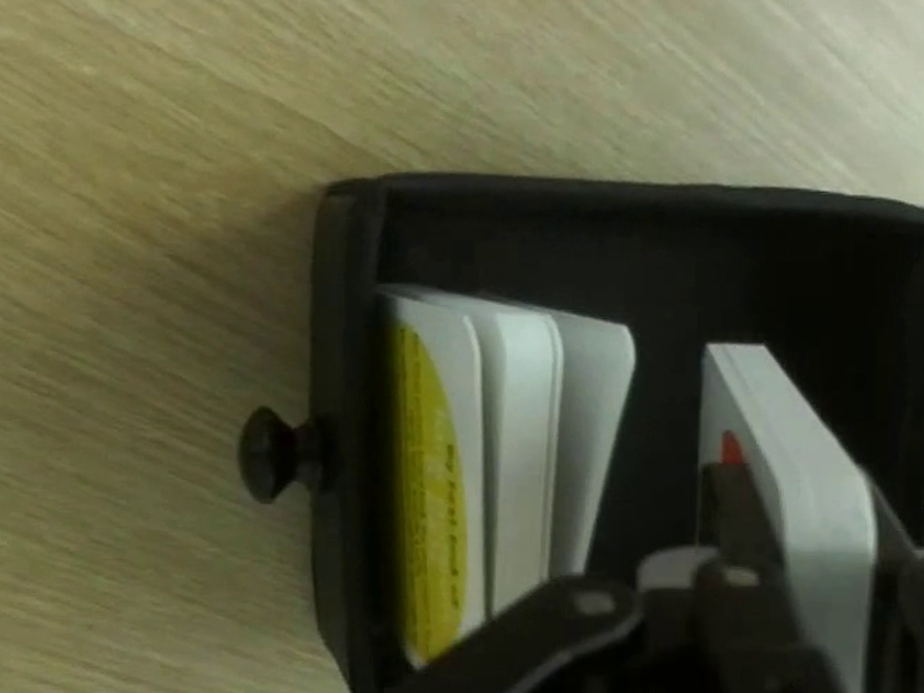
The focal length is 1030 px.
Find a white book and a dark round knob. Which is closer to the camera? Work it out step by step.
White book: pixel (766, 433), depth ~ 16.1 cm
Dark round knob: pixel (280, 451), depth ~ 24.5 cm
Depths: 16.1 < 24.5
Closer: white book
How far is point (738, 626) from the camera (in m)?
0.114
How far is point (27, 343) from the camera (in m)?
0.258
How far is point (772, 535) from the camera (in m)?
0.142
